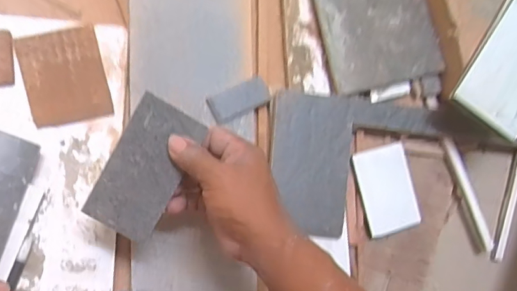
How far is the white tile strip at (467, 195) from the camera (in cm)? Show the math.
Edges: (444, 137), (489, 253)
Actual size: about 14.2 cm
Size in pixels = sqrt((489 - 444)^2 + (253 - 137)^2) = 124 px
Focal length: about 450 px
Depth = focal length * actual size / size in pixels = 450 * 14.2 / 124 = 51.5 cm
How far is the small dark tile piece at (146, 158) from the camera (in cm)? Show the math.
Edges: (179, 109), (111, 228)
Actual size: about 12.0 cm
Size in pixels = sqrt((179 - 111)^2 + (228 - 109)^2) = 137 px
Depth = focal length * actual size / size in pixels = 450 * 12.0 / 137 = 39.4 cm
